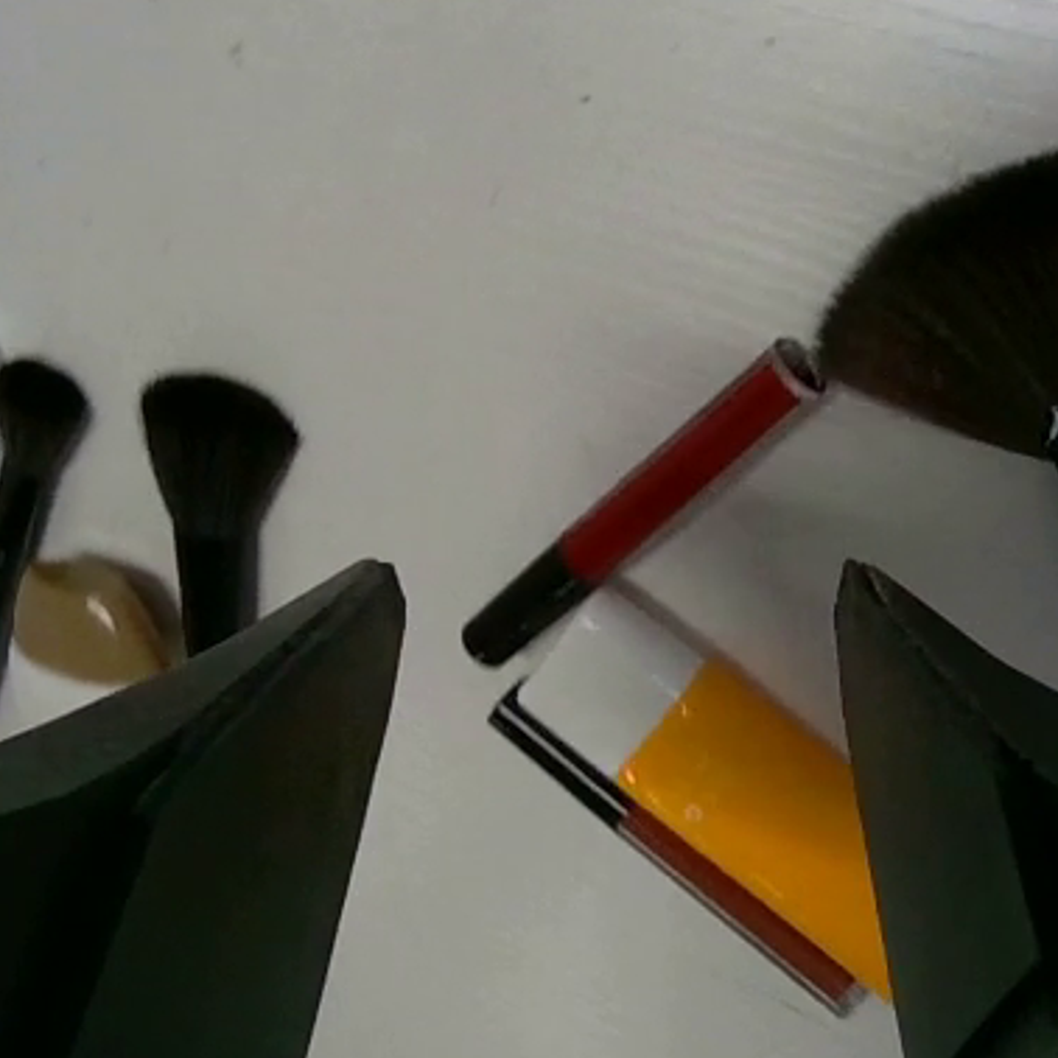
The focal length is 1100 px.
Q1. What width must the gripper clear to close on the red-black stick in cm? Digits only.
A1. 1.4

